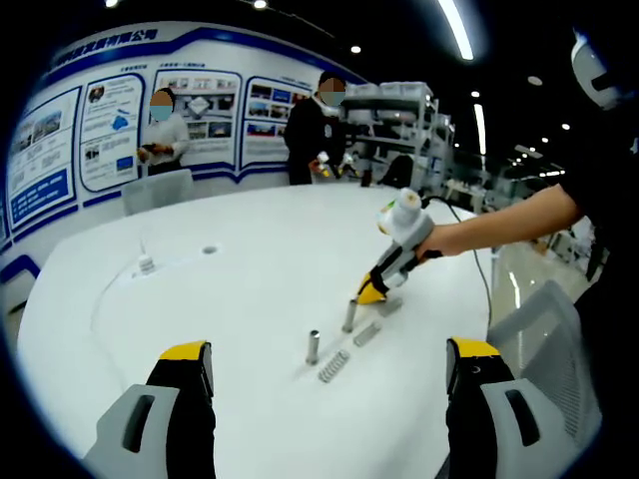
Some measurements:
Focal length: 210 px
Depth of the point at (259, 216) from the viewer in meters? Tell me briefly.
About 0.74 m.
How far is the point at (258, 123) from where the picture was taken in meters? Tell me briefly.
The point at (258, 123) sits about 2.01 m away.
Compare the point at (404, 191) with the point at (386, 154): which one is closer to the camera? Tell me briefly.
The point at (404, 191) is closest.
